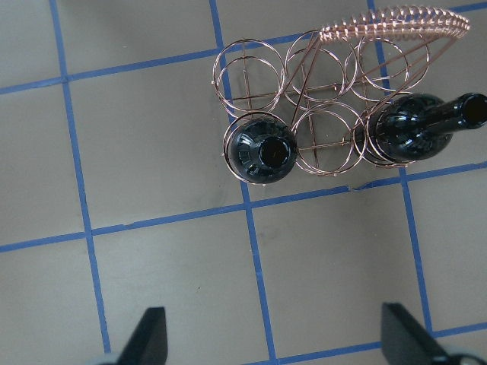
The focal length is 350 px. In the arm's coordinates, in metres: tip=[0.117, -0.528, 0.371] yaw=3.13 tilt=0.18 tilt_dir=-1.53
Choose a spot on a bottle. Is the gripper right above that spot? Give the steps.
Bottle: pixel (262, 144)
Spot straight below the gripper: (257, 238)
Offset right in the picture ~ 0.002 m
Offset up in the picture ~ 0.096 m
Picture right, in the arm's axes = (cos(yaw), sin(yaw)) = (cos(3.13), sin(3.13)) = (-1.000, 0.012)
Picture up, in the arm's axes = (-sin(yaw), cos(yaw)) = (-0.012, -1.000)
Move = offset right * picture right + offset up * picture up = 0.002 * (-1.000, 0.012) + 0.096 * (-0.012, -1.000) = (-0.003, -0.096) m
Target = tip + move = (0.117, -0.528) + (-0.003, -0.096) = (0.114, -0.624) m
Distance to move = sqrt((-0.003)**2 + (-0.096)**2) = 0.096 m
Lined up (within 0.02 m)? 0.096 >= 0.02, so no
